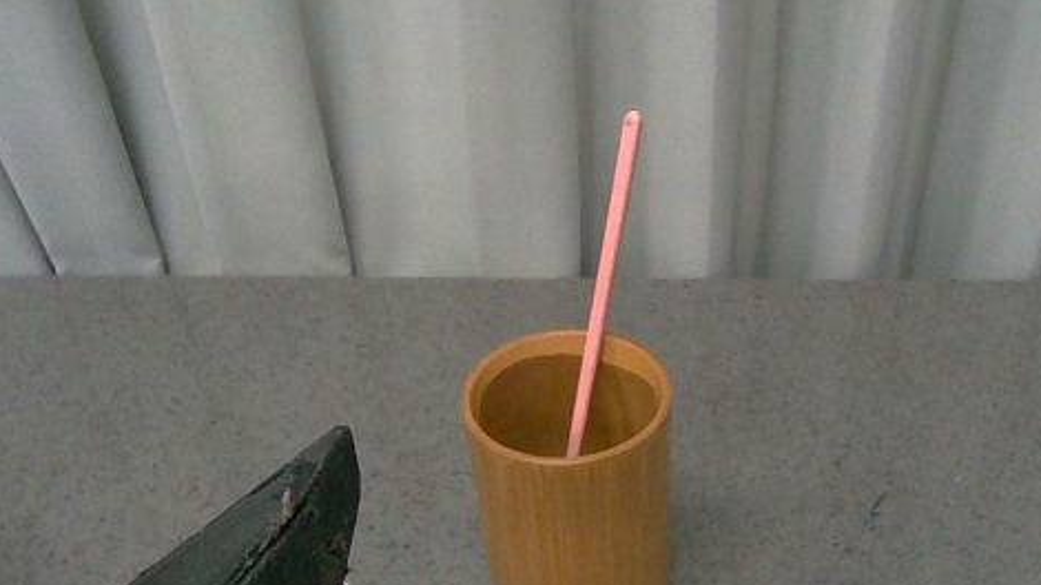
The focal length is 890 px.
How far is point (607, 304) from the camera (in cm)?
37.1
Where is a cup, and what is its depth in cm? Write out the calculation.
Position in the image: (574, 526)
Edge pixels: (481, 504), (667, 504)
Apparent span = 667 − 481 = 186 px
Physical span ≈ 7.4 cm
Depth = focal length × physical span ÷ apparent span = 890 × 7.4 ÷ 186 = 35.4 cm
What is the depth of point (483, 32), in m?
0.558
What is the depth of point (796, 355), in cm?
58.1
